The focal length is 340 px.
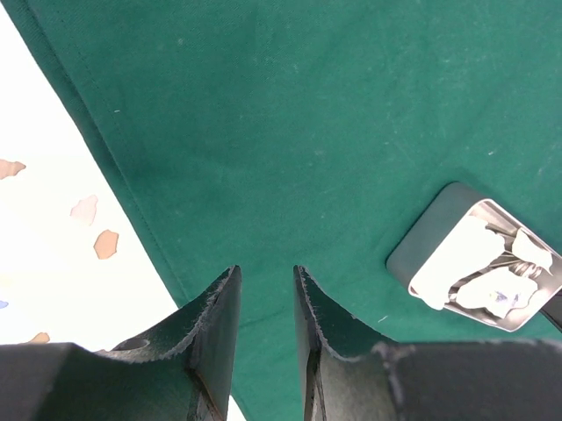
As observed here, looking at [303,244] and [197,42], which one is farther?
[303,244]

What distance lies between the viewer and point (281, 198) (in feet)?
0.680

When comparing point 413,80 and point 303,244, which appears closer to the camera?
point 413,80

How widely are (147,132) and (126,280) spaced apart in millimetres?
92

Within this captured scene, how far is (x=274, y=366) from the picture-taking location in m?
0.291

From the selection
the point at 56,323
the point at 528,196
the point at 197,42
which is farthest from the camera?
the point at 528,196

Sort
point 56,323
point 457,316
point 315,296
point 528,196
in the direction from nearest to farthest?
point 315,296 < point 56,323 < point 528,196 < point 457,316

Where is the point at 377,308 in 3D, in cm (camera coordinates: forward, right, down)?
(29.5, 7.8, 8.2)

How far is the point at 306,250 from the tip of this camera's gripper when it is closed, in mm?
89

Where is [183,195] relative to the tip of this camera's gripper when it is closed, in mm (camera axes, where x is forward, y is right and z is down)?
(38, -48, -34)

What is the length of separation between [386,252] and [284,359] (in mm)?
126

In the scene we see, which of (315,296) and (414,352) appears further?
(315,296)

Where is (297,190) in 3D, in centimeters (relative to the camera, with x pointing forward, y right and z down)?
(20.9, 0.6, -1.4)

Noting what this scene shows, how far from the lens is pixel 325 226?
9.05 inches

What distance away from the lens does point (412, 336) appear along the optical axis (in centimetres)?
33.9

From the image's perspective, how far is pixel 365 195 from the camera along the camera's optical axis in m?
0.228

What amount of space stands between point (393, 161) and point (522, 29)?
0.107 meters

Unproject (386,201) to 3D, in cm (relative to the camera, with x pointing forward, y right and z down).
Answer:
(23.7, 6.9, -0.8)

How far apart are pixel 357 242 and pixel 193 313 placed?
0.569 ft

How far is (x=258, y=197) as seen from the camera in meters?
0.202

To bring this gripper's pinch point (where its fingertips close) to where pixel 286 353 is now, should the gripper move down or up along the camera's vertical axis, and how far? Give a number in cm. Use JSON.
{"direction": "down", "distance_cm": 9.4}

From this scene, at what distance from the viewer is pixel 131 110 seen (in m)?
0.157

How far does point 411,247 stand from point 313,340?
195 mm

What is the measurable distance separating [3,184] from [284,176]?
137mm

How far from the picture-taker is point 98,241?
0.185 meters

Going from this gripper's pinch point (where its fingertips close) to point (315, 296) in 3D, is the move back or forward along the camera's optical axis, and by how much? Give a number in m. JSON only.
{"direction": "back", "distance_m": 0.043}

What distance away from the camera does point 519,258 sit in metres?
0.312
